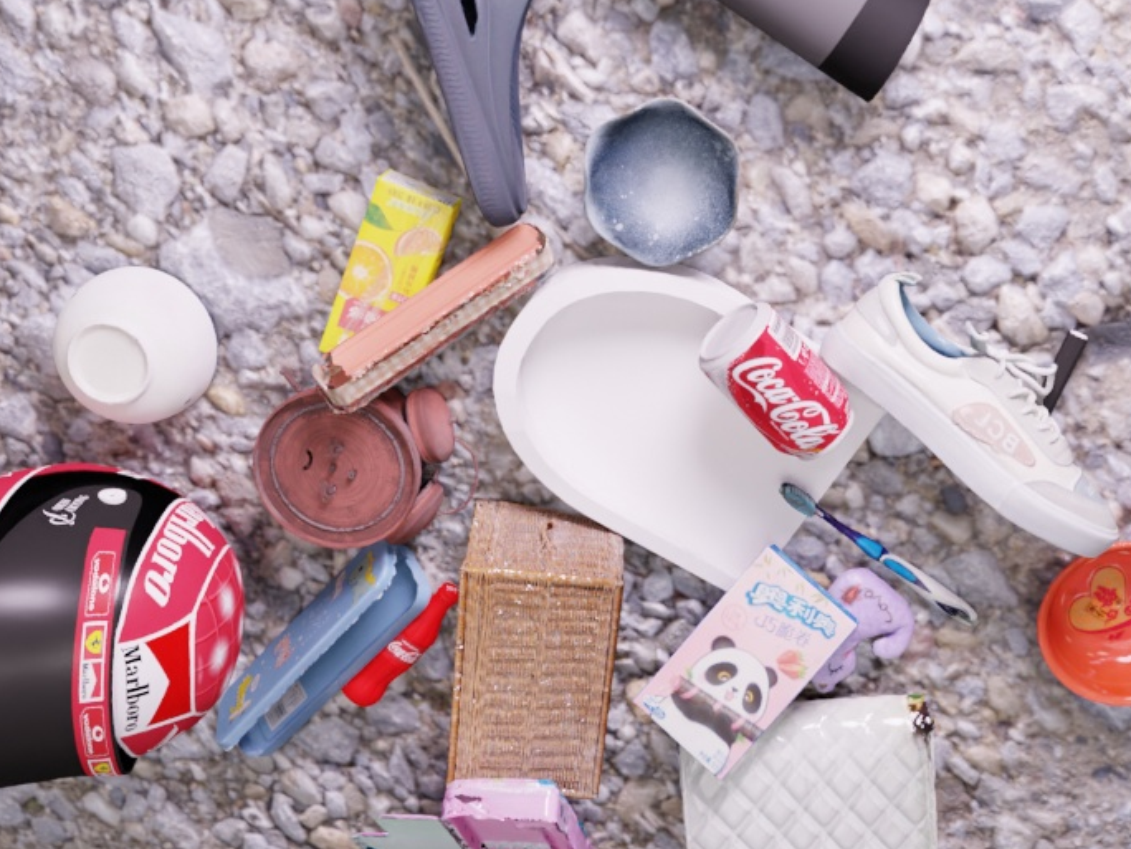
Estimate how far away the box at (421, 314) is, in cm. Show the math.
Edges: (324, 394), (551, 236)
True size across the view: about 19.0 cm
Size in the image = sqrt((551 - 324)^2 + (394 - 236)^2) = 277 px
Focal length: about 1520 px
Distance from the camera = focal length * true size / size in the image = 1520 * 19.0 / 277 = 104.3 cm
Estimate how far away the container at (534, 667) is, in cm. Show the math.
Edges: (545, 508), (517, 778)
True size across the view: about 19.8 cm
Size in the image = sqrt((545 - 517)^2 + (778 - 508)^2) = 271 px
Distance from the camera = focal length * true size / size in the image = 1520 * 19.8 / 271 = 111.1 cm
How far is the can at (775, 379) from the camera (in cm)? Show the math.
Edges: (718, 321), (834, 443)
True size across the view: about 11.5 cm
Size in the image = sqrt((834 - 718)^2 + (443 - 321)^2) = 168 px
Distance from the camera = focal length * true size / size in the image = 1520 * 11.5 / 168 = 104.0 cm
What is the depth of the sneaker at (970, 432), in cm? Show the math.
Edges: (855, 303), (1119, 536)
True size across the view: about 24.0 cm
Size in the image = sqrt((1119 - 855)^2 + (536 - 303)^2) = 352 px
Distance from the camera = focal length * true size / size in the image = 1520 * 24.0 / 352 = 103.6 cm
